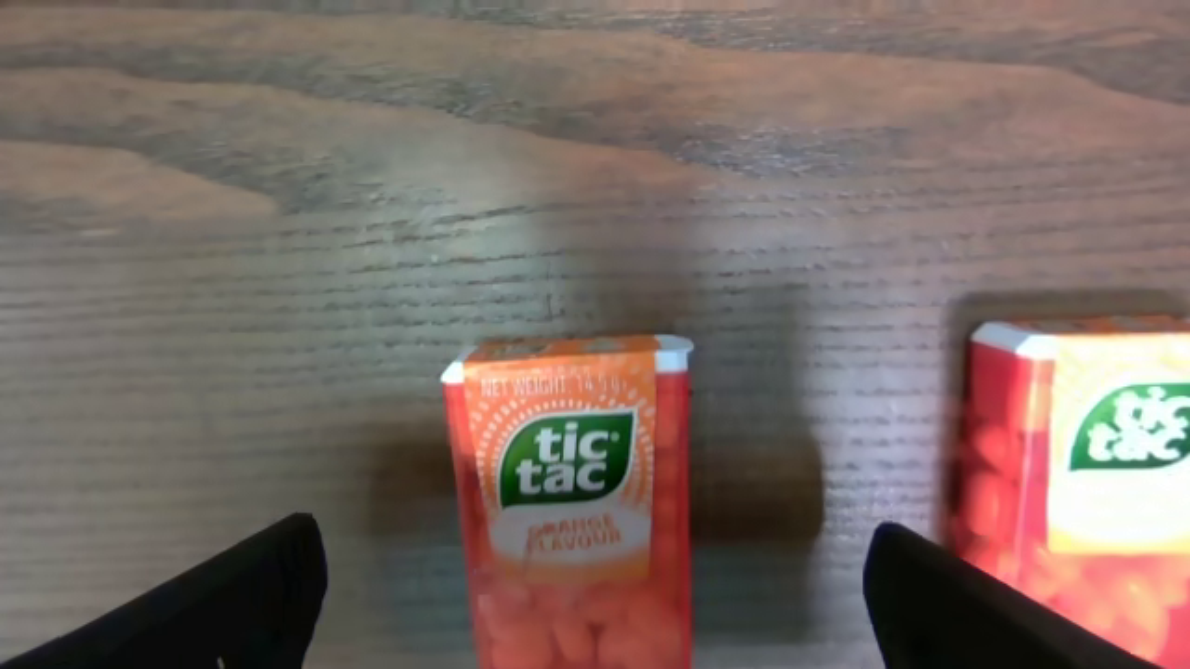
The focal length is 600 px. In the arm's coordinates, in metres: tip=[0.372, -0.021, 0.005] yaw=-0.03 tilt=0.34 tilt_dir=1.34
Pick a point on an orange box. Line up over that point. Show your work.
Orange box: pixel (568, 407)
Going straight down, the gripper lands at: (583, 558)
Gap right in the image ≈ -0.003 m
Gap up in the image ≈ 0.026 m
Image right, in the arm's axes = (cos(yaw), sin(yaw)) = (cos(-0.03), sin(-0.03)) = (1.000, -0.030)
Image up, in the arm's axes = (-sin(yaw), cos(yaw)) = (0.030, 1.000)
Move = gap right × image right + gap up × image up = -0.003 × (1.000, -0.030) + 0.026 × (0.030, 1.000) = (-0.002, 0.026) m
New position = tip + move = (0.372, -0.021) + (-0.002, 0.026) = (0.370, 0.005) m
Distance to move = √((-0.002)² + 0.026²) = 0.026 m
Lined up before the move (within 0.02 m)? 0.026 ≥ 0.02, so no
